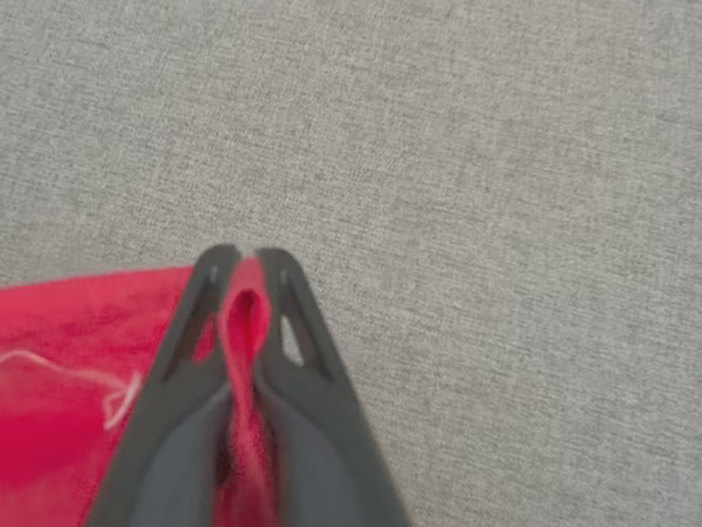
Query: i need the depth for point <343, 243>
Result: about 9.1 inches
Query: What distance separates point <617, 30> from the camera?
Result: about 10.2 inches
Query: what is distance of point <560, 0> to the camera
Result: about 10.3 inches
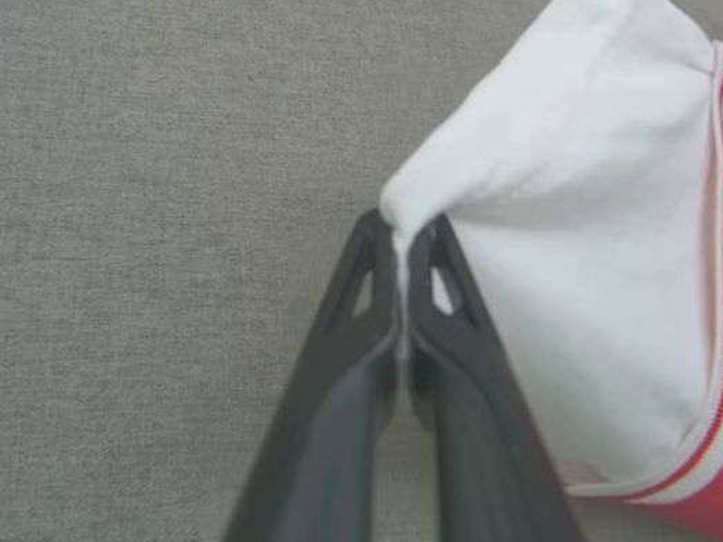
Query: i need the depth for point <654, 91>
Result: about 5.9 inches
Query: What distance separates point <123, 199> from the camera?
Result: about 9.0 inches
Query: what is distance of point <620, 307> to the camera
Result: about 5.6 inches
